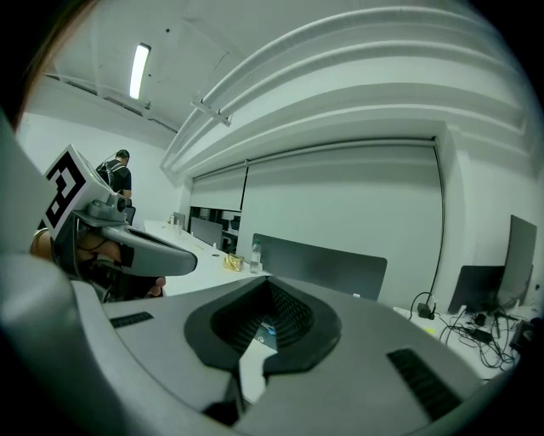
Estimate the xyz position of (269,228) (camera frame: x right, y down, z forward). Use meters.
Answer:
(-0.026, 0.127, 1.204)

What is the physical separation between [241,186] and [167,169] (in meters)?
2.427

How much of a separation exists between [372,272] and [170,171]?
3.783 m

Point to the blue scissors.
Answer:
[270,329]

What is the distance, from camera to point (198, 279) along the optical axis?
1.901 feet

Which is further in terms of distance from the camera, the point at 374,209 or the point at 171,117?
the point at 171,117

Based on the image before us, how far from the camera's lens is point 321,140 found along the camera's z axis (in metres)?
0.938

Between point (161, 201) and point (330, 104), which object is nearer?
point (330, 104)

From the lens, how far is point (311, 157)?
104.1 cm

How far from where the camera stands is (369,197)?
74.2cm

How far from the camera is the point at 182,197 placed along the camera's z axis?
2.357 meters

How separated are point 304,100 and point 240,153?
873 millimetres

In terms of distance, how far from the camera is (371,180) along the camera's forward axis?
74.3 centimetres

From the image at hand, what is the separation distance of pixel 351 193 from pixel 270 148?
2.799 ft

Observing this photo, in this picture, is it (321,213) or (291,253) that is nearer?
(291,253)

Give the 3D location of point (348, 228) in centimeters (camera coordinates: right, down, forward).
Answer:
(52.8, 9.3, 80.6)

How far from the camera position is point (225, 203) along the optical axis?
65.92 inches

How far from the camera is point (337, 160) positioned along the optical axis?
89.8cm
